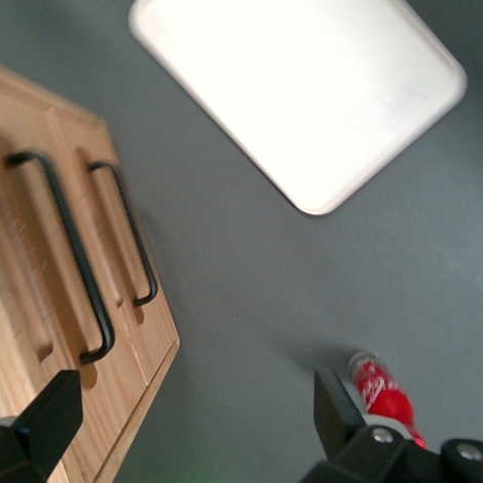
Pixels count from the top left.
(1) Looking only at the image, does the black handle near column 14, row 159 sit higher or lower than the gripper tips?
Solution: higher
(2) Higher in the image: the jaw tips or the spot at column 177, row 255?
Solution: the spot at column 177, row 255
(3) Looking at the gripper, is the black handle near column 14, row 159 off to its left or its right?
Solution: left
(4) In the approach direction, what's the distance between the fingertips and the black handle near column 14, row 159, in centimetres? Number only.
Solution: 14.7
